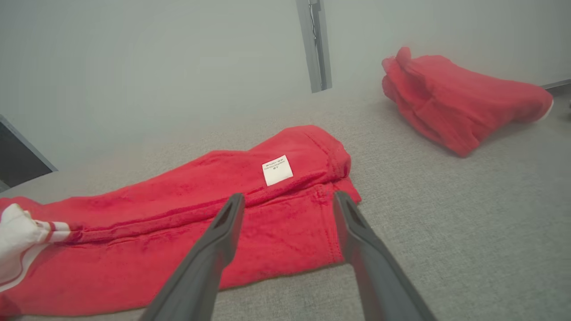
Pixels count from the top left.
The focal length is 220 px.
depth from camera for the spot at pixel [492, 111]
Depth: 18.5 cm.
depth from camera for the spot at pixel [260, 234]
Depth: 17.2 cm.
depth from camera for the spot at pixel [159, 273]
Depth: 17.0 cm.
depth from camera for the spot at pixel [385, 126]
Depth: 26.3 cm.
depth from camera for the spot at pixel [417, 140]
Depth: 23.0 cm.
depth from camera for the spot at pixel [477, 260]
Depth: 13.9 cm.
